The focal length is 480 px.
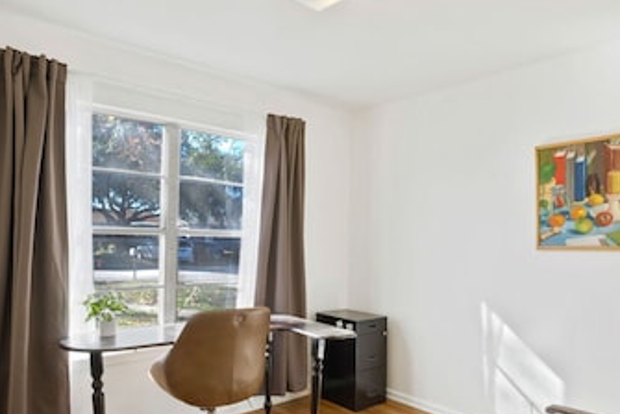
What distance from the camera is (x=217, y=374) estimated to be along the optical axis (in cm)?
261

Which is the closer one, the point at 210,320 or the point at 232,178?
the point at 210,320

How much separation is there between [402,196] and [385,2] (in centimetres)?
186

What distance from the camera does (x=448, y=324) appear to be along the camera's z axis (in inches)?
144

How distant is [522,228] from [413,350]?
1310mm

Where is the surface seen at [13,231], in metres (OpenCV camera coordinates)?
(-1.60, 0.14, 2.52)

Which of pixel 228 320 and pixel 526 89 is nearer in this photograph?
pixel 228 320

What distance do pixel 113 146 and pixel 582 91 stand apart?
2.96 meters

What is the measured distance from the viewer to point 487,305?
11.3ft

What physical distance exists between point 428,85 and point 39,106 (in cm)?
269

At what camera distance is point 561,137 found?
10.4 feet

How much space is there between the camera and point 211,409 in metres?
2.77

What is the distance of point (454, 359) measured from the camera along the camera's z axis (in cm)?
360

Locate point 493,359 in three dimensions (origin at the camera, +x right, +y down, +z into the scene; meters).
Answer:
(1.26, 1.06, 3.38)

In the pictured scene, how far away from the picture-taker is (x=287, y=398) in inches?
153

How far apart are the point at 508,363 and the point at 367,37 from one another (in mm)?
2308

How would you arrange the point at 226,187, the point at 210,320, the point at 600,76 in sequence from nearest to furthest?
the point at 210,320
the point at 600,76
the point at 226,187

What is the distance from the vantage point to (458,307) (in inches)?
142

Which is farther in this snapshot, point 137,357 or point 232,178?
point 232,178

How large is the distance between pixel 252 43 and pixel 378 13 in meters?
0.81

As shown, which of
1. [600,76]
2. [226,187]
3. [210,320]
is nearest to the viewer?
[210,320]

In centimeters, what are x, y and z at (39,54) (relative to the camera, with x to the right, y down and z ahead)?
(-154, -86, 271)

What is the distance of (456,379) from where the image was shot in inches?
141
